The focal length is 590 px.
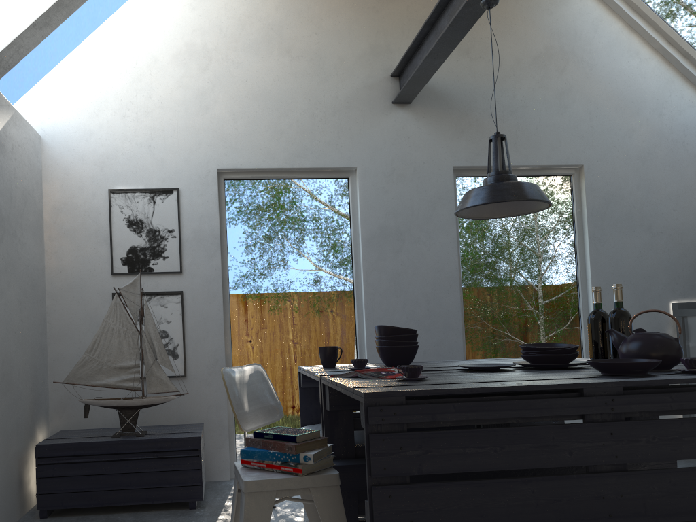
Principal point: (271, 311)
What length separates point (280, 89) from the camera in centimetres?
415

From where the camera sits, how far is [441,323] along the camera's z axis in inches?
165

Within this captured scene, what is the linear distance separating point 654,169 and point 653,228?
17.2 inches

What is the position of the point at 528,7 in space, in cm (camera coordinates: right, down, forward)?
(188, -222, 434)

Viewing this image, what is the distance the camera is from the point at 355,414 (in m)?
3.35

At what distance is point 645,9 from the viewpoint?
4.29m

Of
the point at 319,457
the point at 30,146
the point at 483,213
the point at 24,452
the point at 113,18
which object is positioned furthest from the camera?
the point at 113,18

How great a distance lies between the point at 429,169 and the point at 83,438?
294 centimetres

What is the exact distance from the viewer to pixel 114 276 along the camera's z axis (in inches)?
158

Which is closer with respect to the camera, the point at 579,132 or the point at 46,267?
the point at 46,267

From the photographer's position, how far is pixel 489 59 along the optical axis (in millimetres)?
4293

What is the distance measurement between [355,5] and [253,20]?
2.43 feet

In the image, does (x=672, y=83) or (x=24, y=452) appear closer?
(x=24, y=452)

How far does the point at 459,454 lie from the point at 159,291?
2670mm

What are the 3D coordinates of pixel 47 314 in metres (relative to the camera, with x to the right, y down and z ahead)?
(-1.51, 0.02, 3.95)

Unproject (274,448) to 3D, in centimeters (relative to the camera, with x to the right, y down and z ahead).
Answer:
(-1, 48, 208)

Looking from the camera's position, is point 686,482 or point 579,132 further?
point 579,132

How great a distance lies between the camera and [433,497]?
1.76 m

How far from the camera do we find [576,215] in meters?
4.37

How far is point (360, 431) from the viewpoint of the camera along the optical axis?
286 centimetres

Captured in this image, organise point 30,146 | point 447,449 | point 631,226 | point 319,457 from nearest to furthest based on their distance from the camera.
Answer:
point 447,449, point 319,457, point 30,146, point 631,226

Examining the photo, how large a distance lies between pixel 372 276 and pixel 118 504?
2216mm

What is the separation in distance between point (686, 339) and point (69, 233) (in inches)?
172
